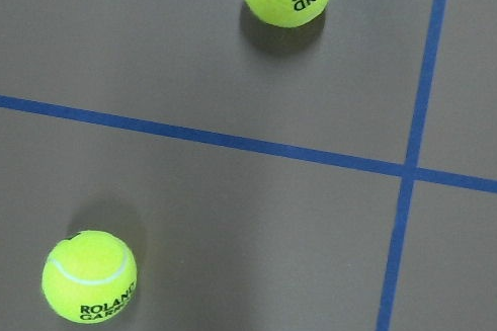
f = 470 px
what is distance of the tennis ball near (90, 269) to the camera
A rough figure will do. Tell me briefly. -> 13 inches, roughly.
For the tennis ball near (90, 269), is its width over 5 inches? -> No
